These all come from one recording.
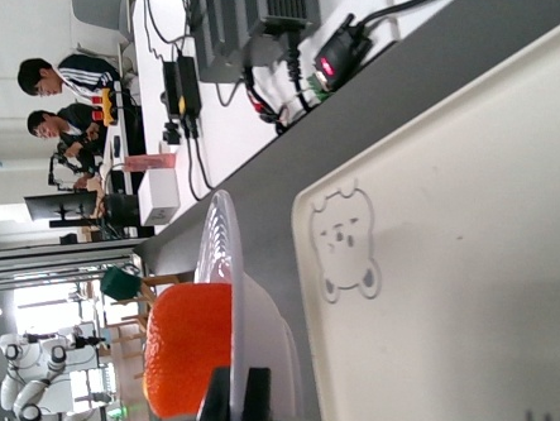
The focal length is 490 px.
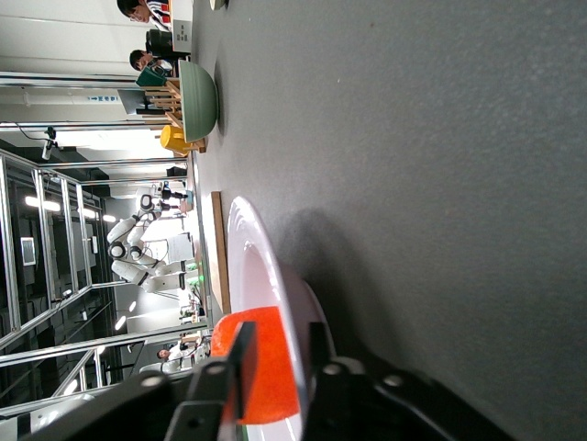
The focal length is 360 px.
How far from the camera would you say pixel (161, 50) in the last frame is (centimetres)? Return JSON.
{"answer_cm": 125.5}
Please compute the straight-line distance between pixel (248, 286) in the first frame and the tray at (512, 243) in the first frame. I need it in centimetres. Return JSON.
{"answer_cm": 16.9}
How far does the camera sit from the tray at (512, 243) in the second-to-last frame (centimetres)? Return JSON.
{"answer_cm": 27.5}
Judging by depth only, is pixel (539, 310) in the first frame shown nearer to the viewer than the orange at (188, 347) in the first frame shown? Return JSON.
{"answer": false}
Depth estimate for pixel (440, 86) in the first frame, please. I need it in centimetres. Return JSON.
{"answer_cm": 32.5}
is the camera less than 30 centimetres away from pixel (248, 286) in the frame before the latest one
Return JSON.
{"answer": true}
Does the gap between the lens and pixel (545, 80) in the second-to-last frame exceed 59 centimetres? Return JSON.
{"answer": false}
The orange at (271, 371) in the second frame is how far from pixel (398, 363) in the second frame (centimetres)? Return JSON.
{"answer_cm": 7.9}
